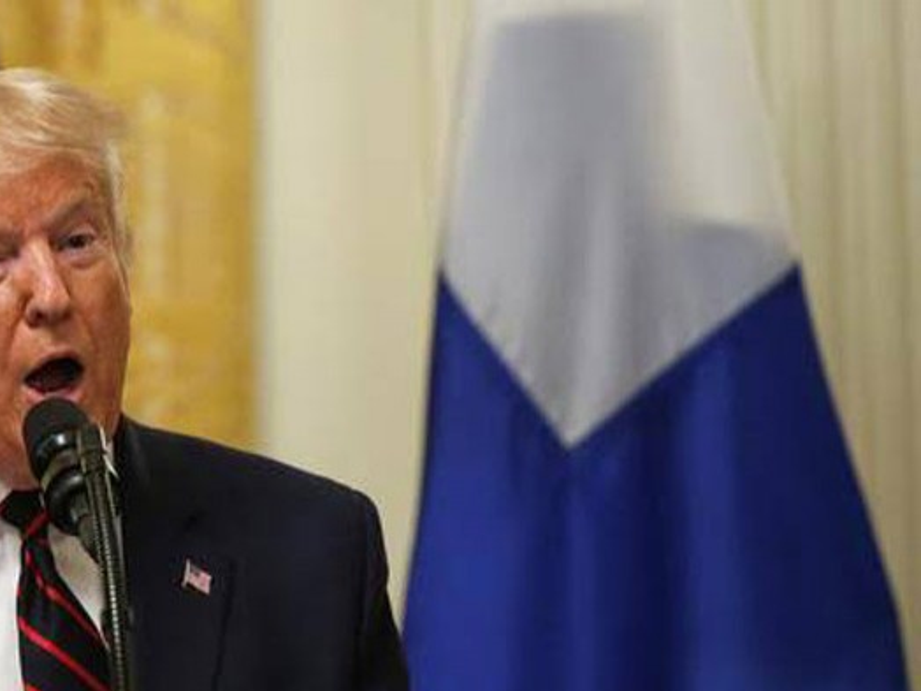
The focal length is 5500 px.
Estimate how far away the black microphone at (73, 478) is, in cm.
492.6
